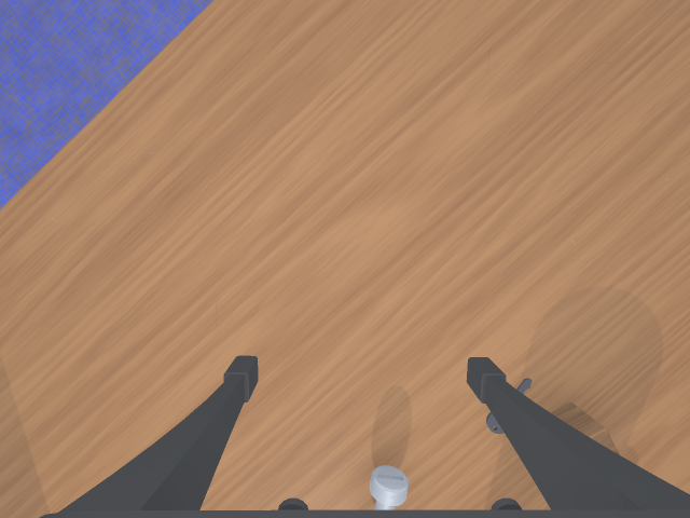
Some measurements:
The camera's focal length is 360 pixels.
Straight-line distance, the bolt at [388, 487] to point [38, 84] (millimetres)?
1106
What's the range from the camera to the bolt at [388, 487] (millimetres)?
280
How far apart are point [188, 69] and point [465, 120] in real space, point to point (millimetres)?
211
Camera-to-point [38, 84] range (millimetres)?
843
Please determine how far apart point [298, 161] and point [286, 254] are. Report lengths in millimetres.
72
